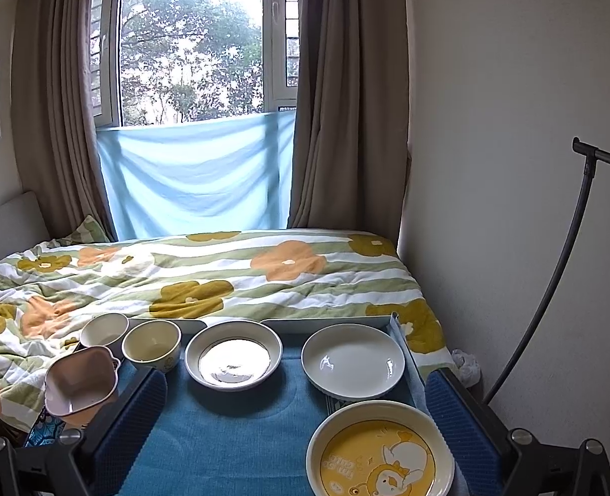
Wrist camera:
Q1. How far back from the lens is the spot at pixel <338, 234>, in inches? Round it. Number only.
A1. 56

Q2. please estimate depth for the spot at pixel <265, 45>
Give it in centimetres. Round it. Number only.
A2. 140

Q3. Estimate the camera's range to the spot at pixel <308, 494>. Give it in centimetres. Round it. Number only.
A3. 29

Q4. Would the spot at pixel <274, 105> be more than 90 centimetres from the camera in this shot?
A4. yep

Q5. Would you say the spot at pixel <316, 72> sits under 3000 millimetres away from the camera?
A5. yep

